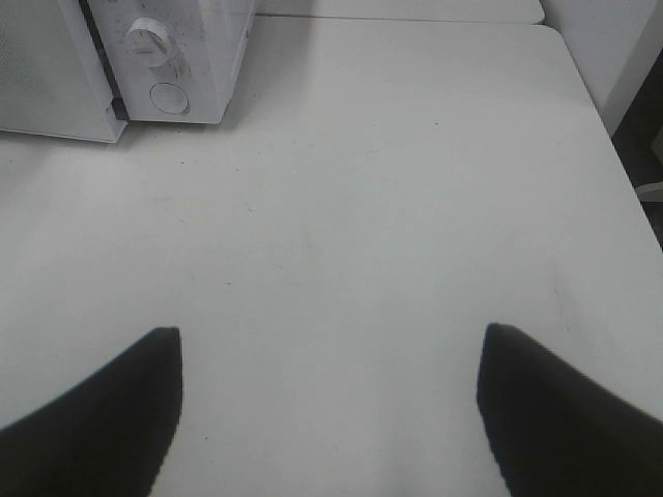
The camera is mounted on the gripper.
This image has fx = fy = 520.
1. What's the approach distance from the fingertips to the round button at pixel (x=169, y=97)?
16.2 in.
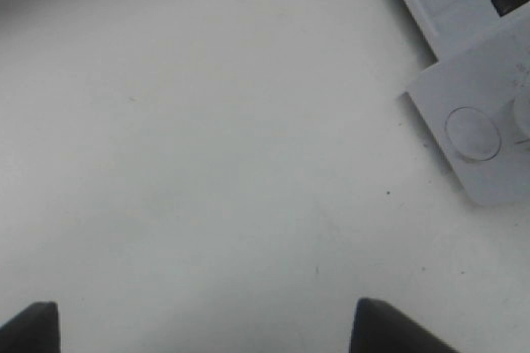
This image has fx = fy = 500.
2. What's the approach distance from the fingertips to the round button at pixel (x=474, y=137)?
7.6 in.
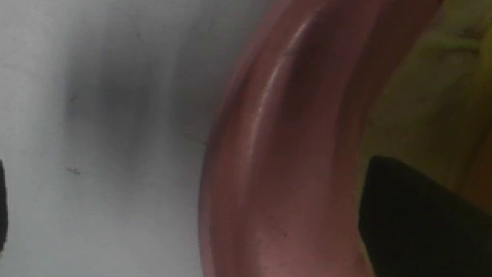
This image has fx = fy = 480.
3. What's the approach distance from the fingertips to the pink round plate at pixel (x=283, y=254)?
1.5 in.
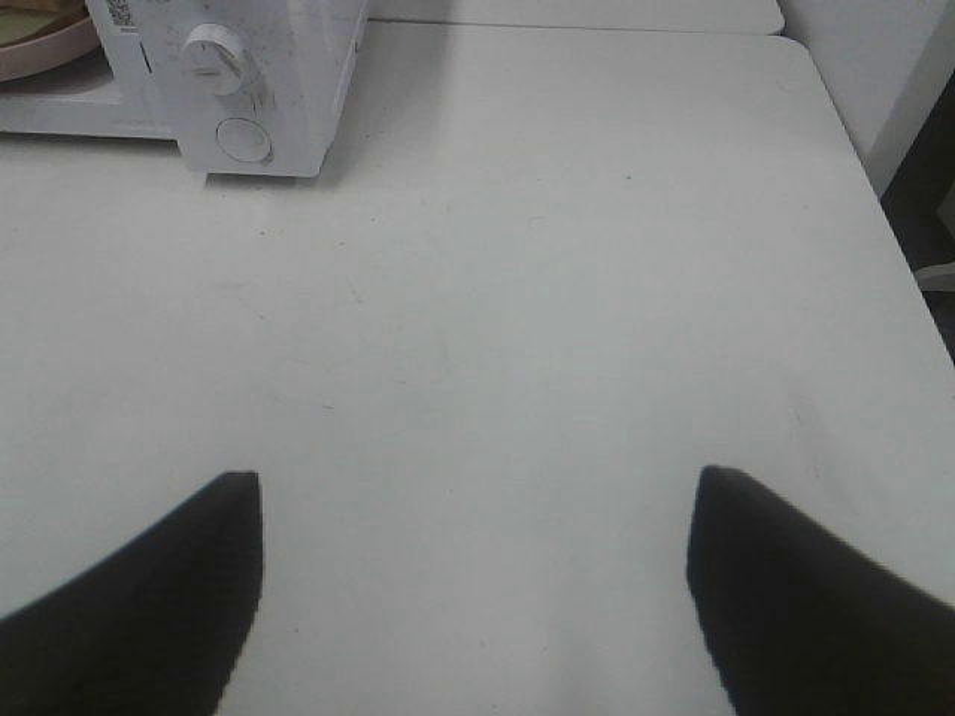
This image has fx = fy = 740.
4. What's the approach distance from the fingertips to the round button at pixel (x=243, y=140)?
16.2 in.
